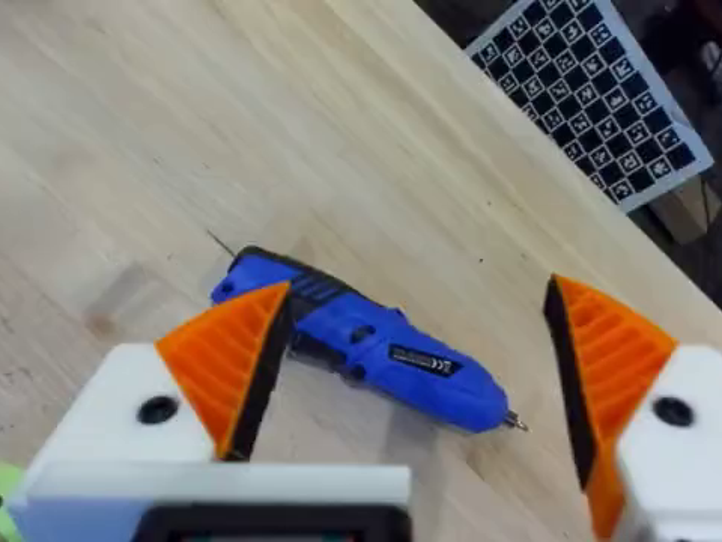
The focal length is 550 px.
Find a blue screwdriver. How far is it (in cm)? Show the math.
Pixel: (366, 344)
Opposite edges: (356, 383), (394, 307)
Span in the image = √((394 − 356)² + (383 − 307)²) = 85 px
True span ≈ 5.4 cm
Depth = focal length × true span / span in the image = 550 × 5.4 / 85 = 34.9 cm
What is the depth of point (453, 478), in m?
0.376
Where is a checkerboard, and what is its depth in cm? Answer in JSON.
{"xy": [590, 91], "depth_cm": 141.3}
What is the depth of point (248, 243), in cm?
37.1
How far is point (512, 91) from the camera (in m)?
1.541
